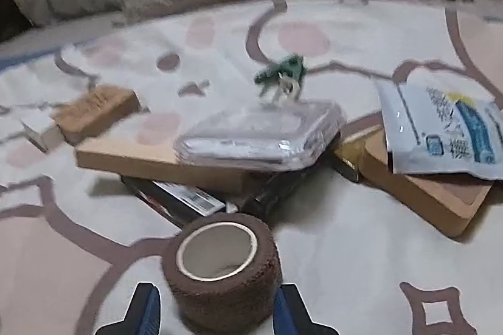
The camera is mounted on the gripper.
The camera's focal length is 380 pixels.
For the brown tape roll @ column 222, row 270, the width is 38mm.
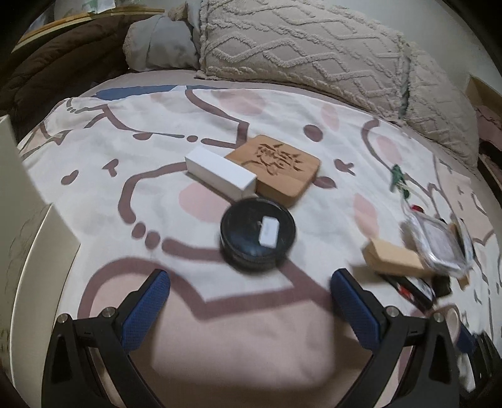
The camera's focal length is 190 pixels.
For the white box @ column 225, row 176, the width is 25mm.
